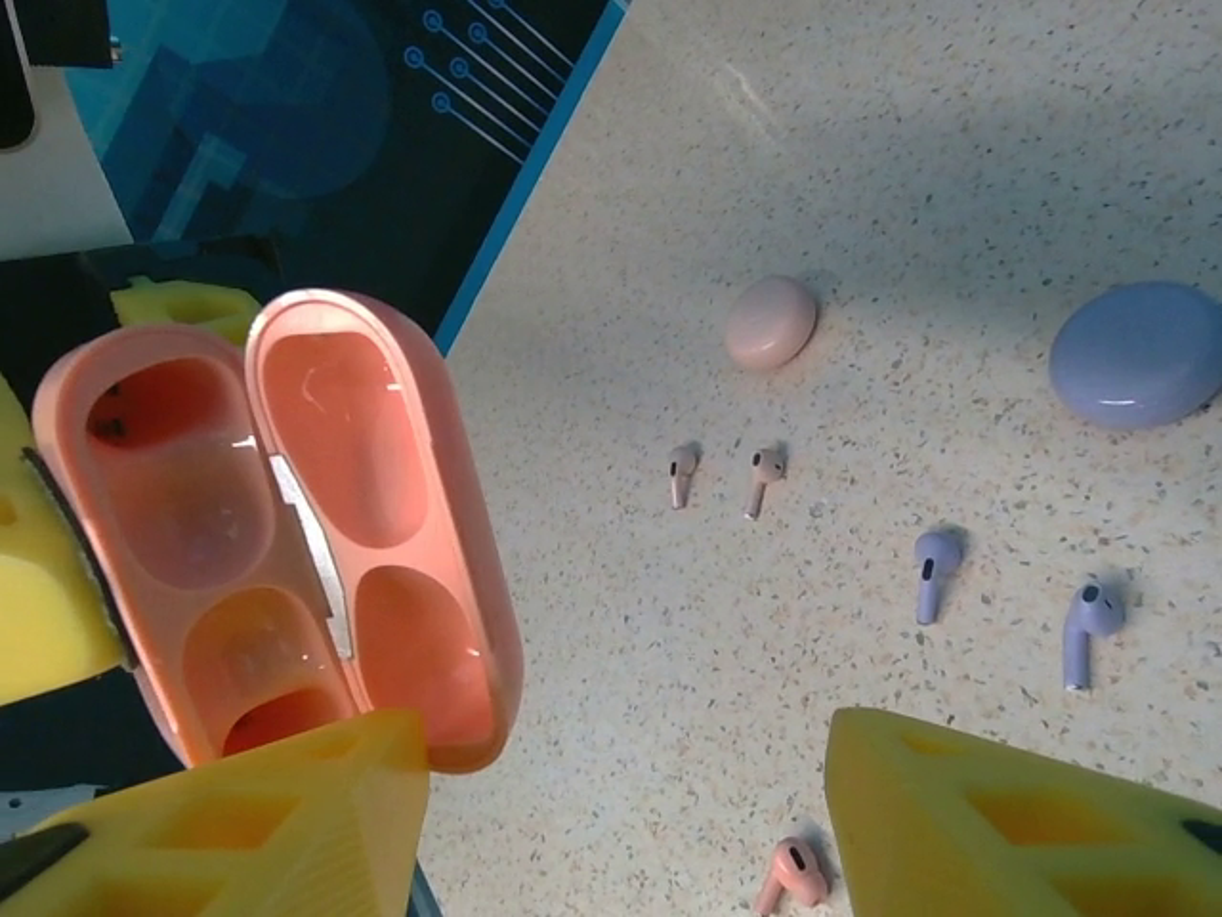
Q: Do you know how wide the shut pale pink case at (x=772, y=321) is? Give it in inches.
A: 1.9
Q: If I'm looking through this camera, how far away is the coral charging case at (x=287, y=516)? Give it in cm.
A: 9.4
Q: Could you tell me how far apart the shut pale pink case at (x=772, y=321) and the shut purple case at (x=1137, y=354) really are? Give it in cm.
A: 15.8
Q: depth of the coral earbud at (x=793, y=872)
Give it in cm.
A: 25.6
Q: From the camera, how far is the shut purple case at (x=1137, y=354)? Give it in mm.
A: 230
